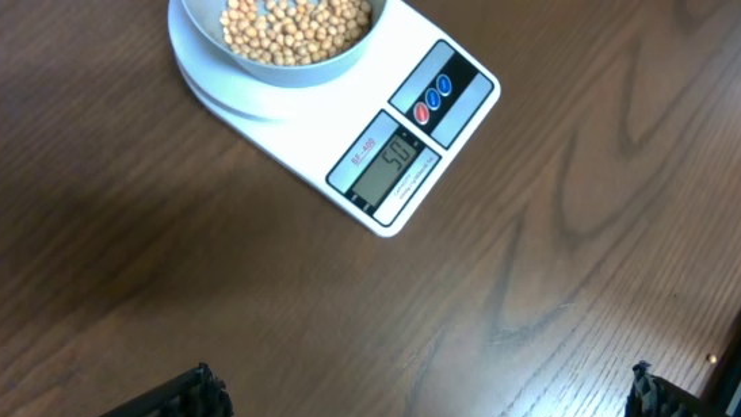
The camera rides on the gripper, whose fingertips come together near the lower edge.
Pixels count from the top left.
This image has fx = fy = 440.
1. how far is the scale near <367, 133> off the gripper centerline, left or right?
left by 4.3 centimeters
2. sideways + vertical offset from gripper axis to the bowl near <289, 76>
left by 8.2 centimeters, up by 4.7 centimeters
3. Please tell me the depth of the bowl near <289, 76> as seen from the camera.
25.8 centimeters
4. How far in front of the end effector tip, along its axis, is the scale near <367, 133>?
24.0 centimeters
